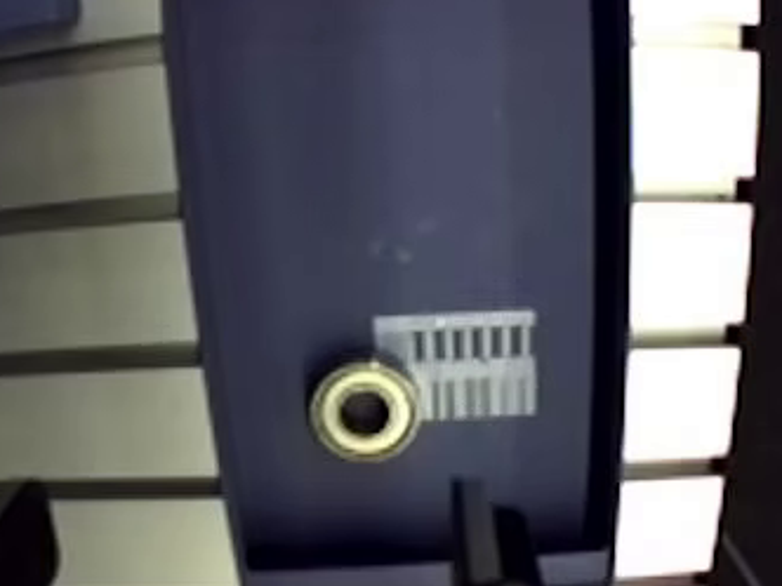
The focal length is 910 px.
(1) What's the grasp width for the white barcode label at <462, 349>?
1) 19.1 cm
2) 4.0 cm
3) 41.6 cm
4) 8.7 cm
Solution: 2
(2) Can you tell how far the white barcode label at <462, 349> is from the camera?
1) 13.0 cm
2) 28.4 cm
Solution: 2
